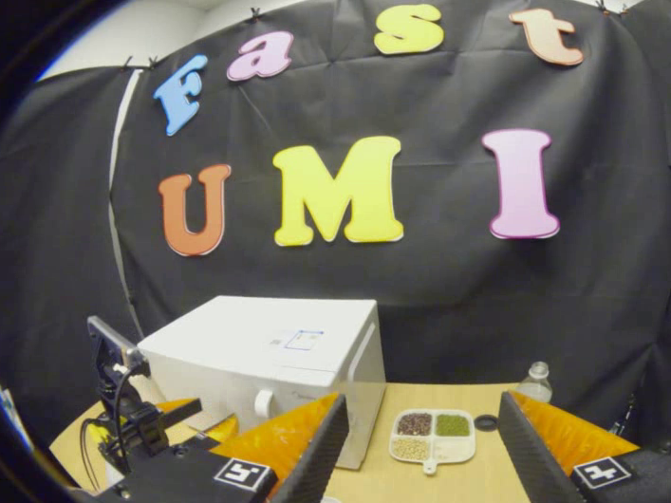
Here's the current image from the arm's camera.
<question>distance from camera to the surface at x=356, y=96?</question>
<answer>28.3 in</answer>
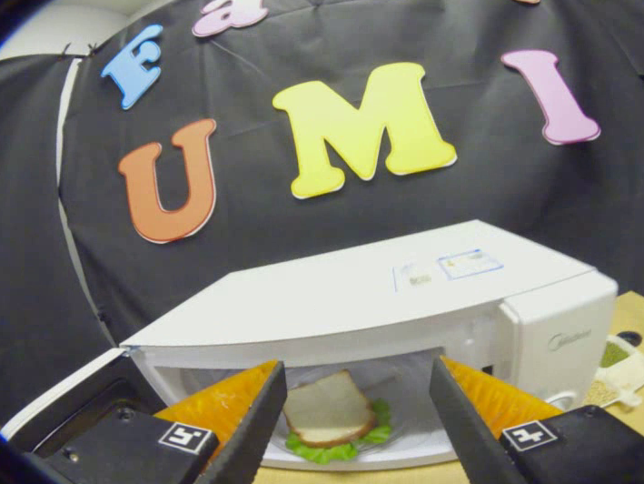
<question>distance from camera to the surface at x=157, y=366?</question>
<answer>8.6 in</answer>
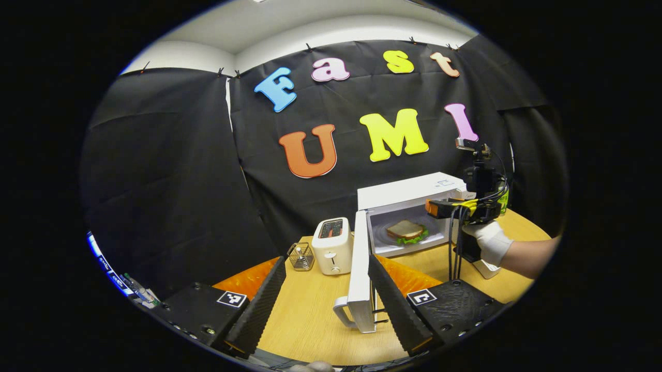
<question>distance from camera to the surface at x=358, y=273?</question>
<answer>8.0 in</answer>
